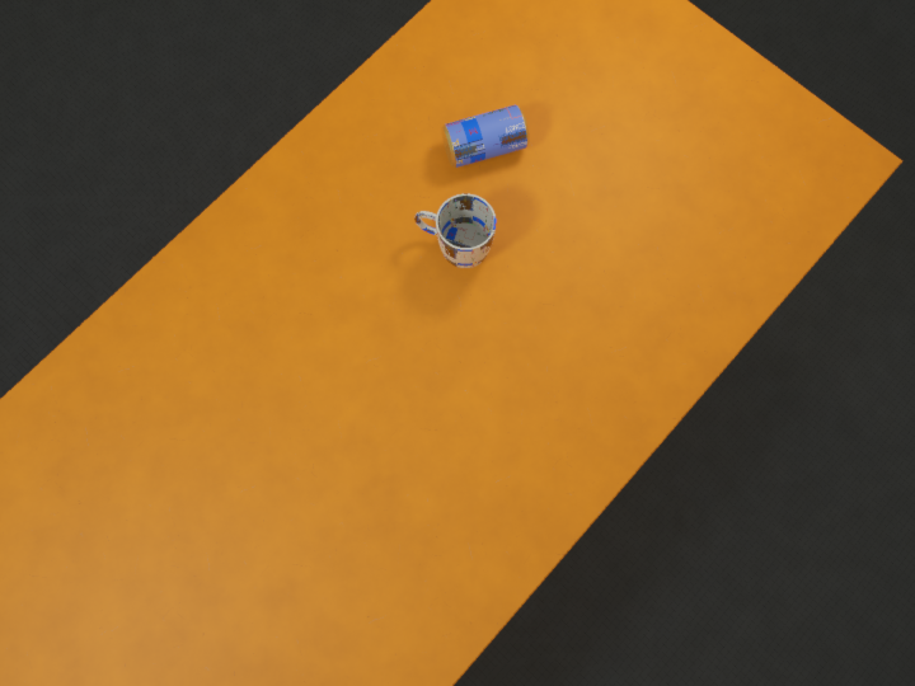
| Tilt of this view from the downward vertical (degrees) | 14 |
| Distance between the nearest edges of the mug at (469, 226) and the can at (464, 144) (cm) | 7.7 |
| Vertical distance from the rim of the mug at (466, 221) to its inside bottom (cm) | 8.6 |
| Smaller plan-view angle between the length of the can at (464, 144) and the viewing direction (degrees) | 73 |
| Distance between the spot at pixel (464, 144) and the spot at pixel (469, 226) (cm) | 12.1 |
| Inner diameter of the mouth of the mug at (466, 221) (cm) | 7.9 |
